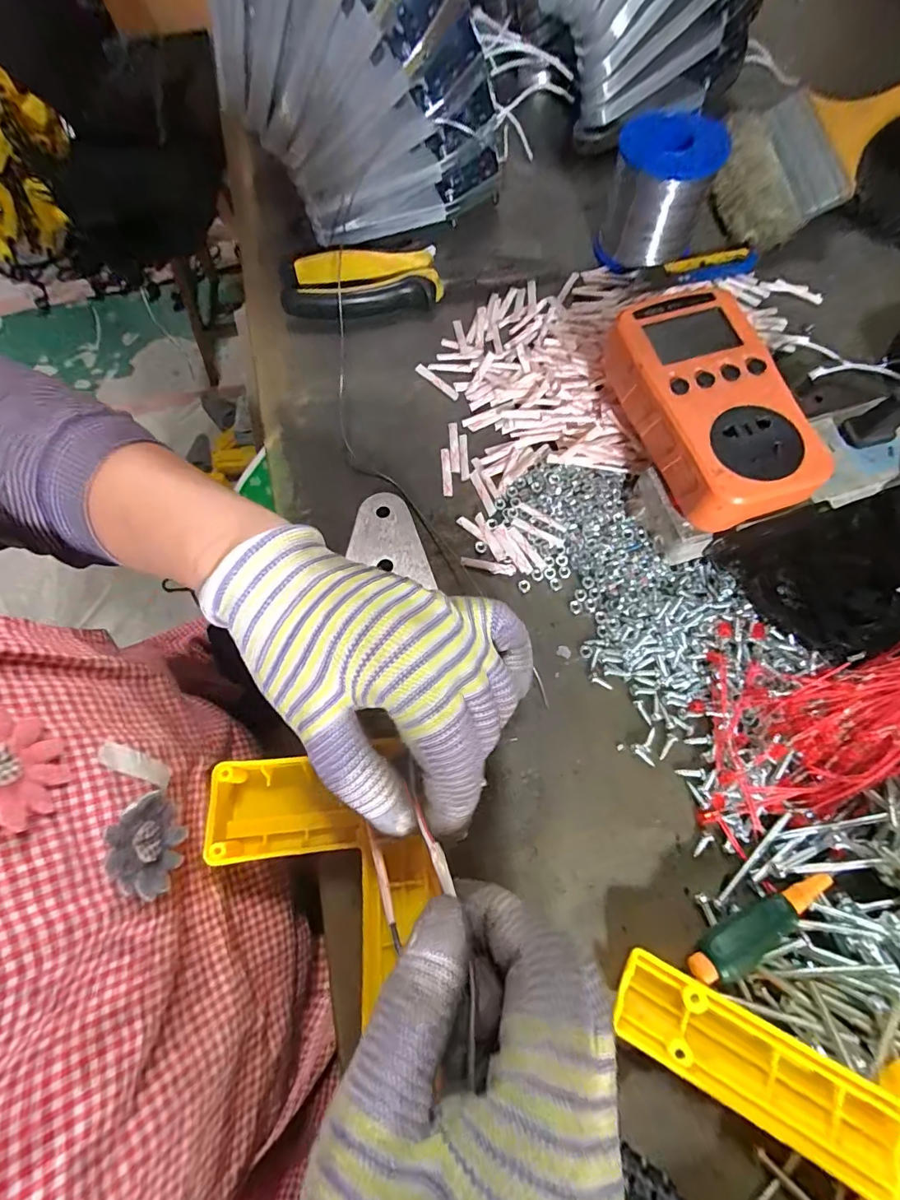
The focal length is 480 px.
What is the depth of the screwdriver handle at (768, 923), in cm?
21.4
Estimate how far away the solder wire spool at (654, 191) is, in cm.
31.7
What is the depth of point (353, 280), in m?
0.32
